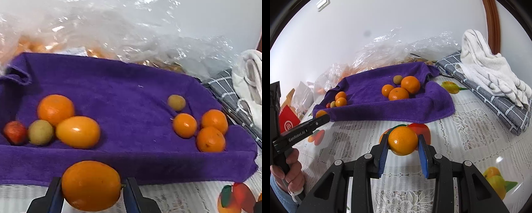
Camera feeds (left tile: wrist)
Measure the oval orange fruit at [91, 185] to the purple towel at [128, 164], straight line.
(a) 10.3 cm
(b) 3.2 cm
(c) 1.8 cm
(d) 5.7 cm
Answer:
(d) 5.7 cm
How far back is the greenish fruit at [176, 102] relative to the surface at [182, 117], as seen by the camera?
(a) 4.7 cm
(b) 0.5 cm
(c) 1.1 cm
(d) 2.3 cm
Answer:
(a) 4.7 cm
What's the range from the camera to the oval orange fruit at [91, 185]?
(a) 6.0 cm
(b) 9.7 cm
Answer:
(b) 9.7 cm
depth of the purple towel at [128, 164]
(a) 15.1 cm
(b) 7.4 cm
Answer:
(a) 15.1 cm
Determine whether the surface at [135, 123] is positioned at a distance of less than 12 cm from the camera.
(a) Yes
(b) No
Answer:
(b) No
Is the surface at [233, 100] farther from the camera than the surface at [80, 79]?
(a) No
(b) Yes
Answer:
(b) Yes
